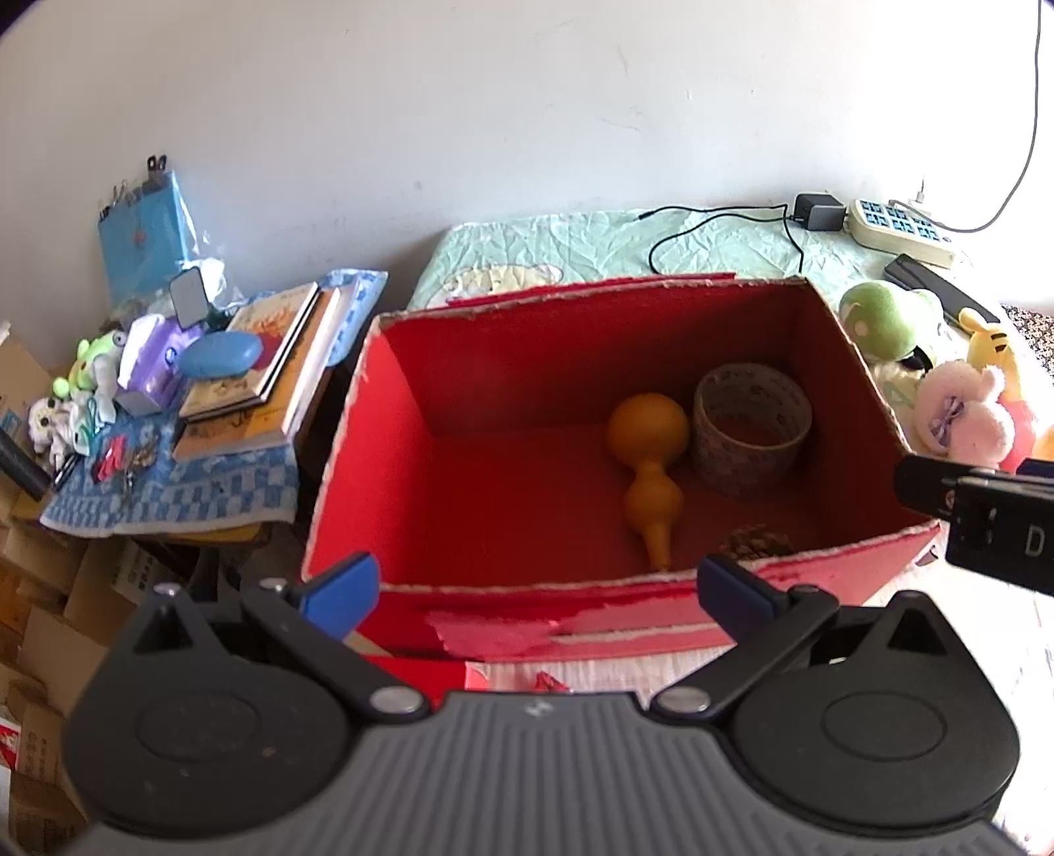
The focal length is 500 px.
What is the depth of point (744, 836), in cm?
3.7
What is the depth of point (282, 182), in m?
0.541
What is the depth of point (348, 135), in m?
0.504
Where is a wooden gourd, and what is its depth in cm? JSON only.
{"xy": [645, 426], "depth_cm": 32.4}
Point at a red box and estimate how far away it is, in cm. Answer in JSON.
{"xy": [470, 467], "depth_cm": 37.8}
